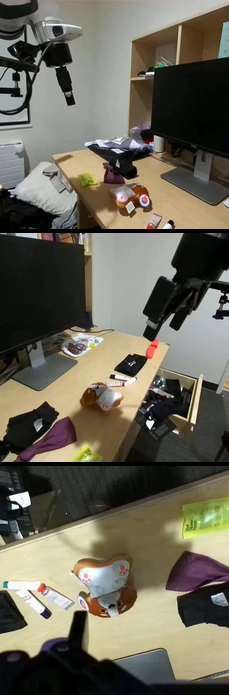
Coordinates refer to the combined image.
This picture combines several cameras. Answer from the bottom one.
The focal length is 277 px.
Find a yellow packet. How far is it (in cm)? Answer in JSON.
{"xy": [211, 516], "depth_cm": 46.3}
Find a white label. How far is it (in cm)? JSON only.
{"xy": [220, 599], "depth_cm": 52.9}
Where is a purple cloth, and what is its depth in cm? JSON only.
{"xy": [205, 571], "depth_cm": 52.5}
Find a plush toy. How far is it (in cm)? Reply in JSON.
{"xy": [107, 586], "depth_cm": 48.6}
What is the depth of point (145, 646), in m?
0.674
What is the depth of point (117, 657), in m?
0.694
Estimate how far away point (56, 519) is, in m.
1.202
